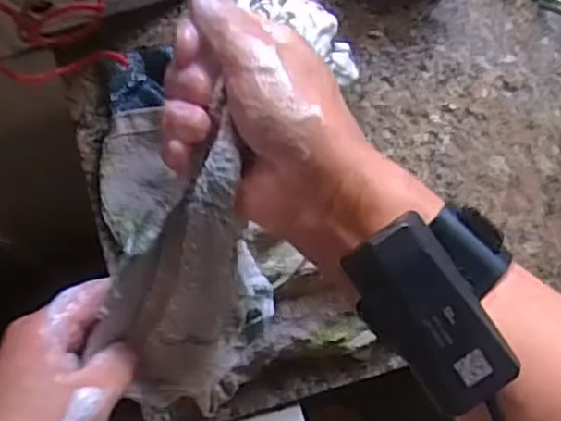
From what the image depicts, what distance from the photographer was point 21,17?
0.46 metres

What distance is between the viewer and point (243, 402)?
467 millimetres

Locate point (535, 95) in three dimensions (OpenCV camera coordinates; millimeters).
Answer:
(186, -82, 517)

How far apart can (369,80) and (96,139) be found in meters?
0.20

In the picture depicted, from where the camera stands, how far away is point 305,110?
0.955 feet

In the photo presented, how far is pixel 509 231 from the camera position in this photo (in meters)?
0.50

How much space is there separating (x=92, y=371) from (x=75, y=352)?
1.7 cm

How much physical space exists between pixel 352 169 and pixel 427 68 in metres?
0.26

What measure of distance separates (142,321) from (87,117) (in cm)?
21.4

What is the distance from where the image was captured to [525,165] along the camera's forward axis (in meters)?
0.51

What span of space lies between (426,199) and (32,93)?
55.2 cm

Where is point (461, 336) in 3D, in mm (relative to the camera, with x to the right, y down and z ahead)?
(62, 43, 238)

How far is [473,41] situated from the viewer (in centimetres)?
52.9

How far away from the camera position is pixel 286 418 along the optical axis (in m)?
0.47

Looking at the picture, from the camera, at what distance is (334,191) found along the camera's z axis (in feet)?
0.95

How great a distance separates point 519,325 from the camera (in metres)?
0.27

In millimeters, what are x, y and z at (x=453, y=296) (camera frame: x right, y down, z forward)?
(58, 29, 234)
